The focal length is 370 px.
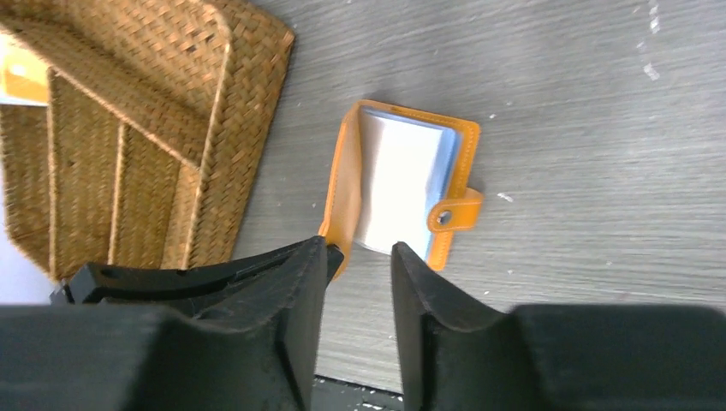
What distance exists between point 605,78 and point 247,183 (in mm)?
249

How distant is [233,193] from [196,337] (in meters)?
0.270

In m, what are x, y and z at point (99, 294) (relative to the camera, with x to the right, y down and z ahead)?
(-0.108, 0.036, 0.149)

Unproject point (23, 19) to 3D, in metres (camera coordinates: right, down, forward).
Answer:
(-0.297, -0.163, 0.320)

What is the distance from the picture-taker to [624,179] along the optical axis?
0.201 meters

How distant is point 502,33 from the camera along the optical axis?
0.673ft

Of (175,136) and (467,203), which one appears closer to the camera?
(467,203)

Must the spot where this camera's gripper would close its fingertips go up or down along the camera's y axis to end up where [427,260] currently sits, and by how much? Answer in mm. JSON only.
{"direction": "down", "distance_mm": 20}

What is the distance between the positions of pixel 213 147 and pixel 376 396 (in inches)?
10.04

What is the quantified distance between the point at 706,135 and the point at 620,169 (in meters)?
0.038

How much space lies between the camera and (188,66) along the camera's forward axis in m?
0.306

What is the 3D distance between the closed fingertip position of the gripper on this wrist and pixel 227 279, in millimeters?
79

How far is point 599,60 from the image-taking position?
0.623ft

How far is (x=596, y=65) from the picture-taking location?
0.191 m

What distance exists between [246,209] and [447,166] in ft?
0.626

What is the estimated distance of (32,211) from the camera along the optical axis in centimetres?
42.4

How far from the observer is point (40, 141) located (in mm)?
393

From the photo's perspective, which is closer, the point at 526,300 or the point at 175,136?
the point at 526,300

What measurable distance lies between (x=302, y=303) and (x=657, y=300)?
8.93 inches

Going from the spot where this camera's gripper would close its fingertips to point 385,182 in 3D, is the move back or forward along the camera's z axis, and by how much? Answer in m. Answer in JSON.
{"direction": "forward", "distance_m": 0.097}

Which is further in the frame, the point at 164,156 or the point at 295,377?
the point at 164,156

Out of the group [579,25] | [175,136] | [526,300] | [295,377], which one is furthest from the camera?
[175,136]

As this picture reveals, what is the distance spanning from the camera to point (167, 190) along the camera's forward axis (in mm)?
350

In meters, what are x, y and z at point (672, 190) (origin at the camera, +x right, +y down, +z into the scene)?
(0.163, -0.009, 0.194)

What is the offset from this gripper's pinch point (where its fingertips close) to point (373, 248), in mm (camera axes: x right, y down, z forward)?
(9, 14, 120)

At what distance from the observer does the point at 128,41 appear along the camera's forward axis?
0.326 m

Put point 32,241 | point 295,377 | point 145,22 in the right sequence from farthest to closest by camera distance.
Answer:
1. point 32,241
2. point 145,22
3. point 295,377
